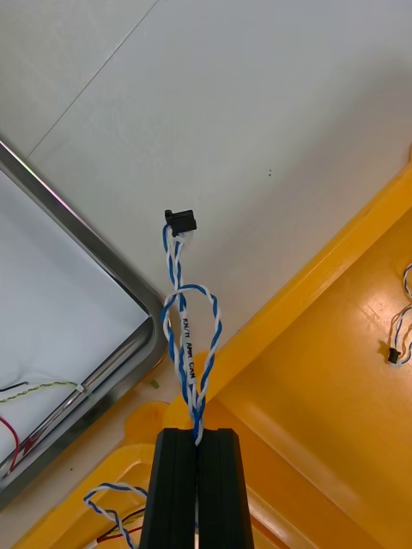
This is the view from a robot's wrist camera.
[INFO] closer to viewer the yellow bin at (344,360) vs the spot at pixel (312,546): spot at pixel (312,546)
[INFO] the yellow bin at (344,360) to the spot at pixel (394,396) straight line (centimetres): 5
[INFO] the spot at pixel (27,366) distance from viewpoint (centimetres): 27
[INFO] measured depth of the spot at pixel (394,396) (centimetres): 28
